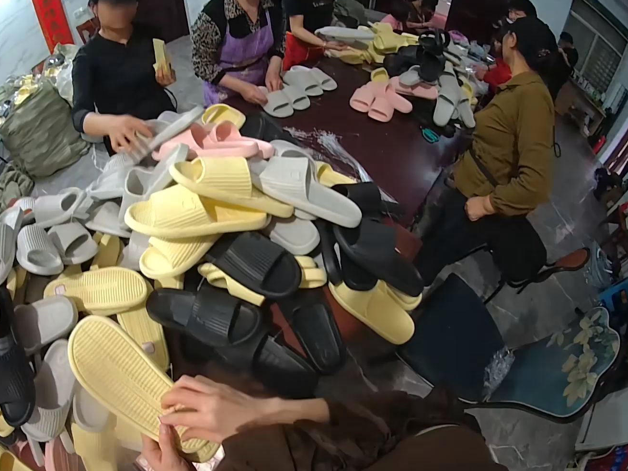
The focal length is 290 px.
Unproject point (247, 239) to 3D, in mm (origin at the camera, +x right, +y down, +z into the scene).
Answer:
(-121, 7, 525)

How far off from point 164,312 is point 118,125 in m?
0.45

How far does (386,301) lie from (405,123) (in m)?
1.06

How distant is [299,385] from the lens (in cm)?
59.8

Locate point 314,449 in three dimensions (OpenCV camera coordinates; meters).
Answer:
(0.008, 0.204, 0.229)

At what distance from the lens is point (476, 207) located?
0.87m

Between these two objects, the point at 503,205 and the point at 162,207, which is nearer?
the point at 162,207

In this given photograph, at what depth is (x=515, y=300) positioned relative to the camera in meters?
1.70

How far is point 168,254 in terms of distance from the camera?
506 millimetres

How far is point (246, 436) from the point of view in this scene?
0.810ft

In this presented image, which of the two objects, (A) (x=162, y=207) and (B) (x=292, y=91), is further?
(B) (x=292, y=91)

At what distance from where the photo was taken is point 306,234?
2.073 ft

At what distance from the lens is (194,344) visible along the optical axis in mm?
608

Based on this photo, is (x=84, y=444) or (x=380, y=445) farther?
(x=84, y=444)

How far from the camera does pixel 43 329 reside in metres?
0.37

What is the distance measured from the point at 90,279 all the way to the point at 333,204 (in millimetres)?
577

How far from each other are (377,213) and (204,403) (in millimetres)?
573

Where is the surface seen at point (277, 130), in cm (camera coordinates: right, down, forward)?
(-10.4, -32.4, 86.1)

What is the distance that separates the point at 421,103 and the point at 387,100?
0.20 meters

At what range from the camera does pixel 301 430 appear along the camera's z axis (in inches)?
10.21

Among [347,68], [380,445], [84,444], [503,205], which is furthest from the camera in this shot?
[347,68]

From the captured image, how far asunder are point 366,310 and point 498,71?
6.184 feet

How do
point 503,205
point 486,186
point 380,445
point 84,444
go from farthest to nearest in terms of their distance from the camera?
point 486,186 > point 503,205 > point 84,444 > point 380,445
